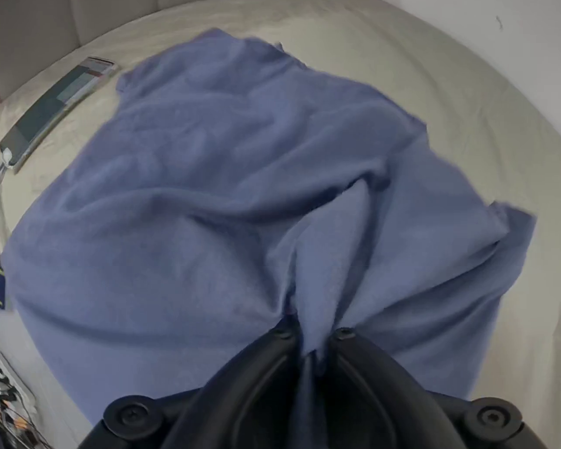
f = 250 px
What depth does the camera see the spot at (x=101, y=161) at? 5.6 in.
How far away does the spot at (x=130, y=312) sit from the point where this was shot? 4.5 in.
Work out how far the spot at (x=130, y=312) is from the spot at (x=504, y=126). 22.0 in.
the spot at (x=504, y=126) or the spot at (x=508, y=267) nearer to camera The spot at (x=508, y=267).
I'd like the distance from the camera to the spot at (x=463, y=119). 10.2 in.
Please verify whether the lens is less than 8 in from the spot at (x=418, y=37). No.
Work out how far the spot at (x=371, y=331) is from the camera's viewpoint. 4.7 in.
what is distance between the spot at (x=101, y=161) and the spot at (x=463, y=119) 16.1 in.
